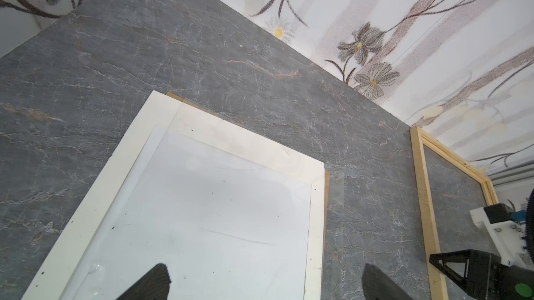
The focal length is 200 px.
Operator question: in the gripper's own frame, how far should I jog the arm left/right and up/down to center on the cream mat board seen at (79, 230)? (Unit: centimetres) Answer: Left by 18.6 centimetres; down by 5.9 centimetres.
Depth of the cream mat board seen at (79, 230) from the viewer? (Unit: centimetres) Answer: 19.6 centimetres.
